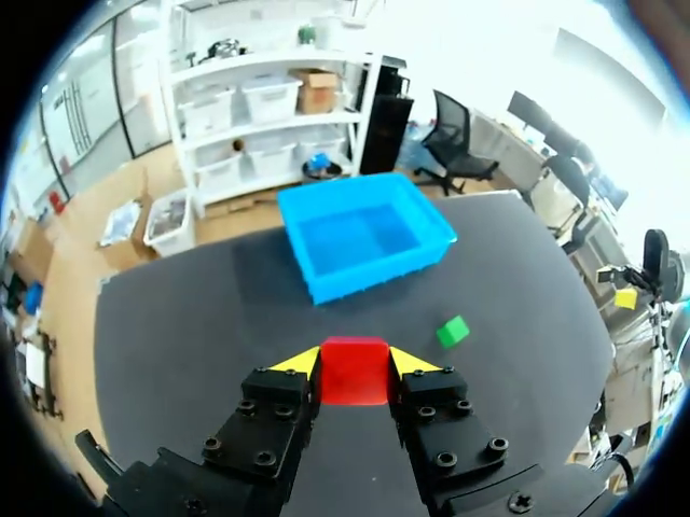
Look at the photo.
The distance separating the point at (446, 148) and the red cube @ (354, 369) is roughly 166.2 cm.
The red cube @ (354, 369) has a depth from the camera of 10.2 cm.
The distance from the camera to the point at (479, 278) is 37.5 cm.
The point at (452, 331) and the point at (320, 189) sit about 28.5 cm from each other.
